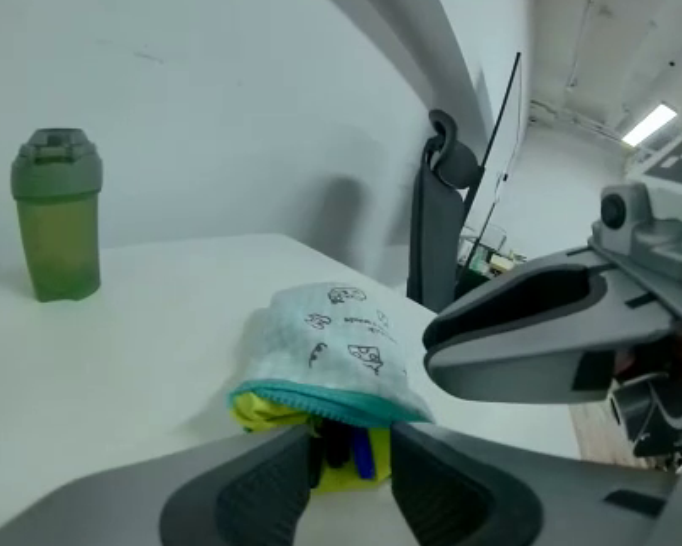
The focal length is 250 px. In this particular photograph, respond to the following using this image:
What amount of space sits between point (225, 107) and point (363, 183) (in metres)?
0.536

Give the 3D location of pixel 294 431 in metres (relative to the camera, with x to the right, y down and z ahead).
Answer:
(-0.017, 0.057, 0.081)

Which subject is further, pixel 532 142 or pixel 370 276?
pixel 532 142

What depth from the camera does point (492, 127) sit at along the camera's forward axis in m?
1.339

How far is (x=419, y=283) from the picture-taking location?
52.9 centimetres

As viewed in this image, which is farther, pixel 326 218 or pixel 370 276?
pixel 370 276

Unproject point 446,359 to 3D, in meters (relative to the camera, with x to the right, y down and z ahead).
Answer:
(0.045, 0.036, 0.099)

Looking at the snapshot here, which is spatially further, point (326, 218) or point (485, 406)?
point (326, 218)

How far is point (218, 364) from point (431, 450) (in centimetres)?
17.3

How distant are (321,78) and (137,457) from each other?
0.727m

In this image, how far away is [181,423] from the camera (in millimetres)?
127

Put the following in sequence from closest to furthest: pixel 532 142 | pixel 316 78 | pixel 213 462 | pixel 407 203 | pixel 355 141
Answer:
pixel 213 462, pixel 316 78, pixel 355 141, pixel 407 203, pixel 532 142

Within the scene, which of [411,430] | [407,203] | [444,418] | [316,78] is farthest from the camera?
[407,203]

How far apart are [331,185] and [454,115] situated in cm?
100.3

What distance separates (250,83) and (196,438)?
0.569 metres

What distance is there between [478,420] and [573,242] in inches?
151.31

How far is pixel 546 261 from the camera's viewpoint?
11.6cm

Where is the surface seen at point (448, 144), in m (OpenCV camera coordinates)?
(0.241, -0.298, 0.531)

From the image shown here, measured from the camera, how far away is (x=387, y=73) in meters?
0.700

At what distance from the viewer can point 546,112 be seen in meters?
2.849

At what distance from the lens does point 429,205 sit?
54.2 cm

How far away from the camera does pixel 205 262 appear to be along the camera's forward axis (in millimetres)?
341

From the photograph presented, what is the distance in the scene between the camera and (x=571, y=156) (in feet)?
9.029
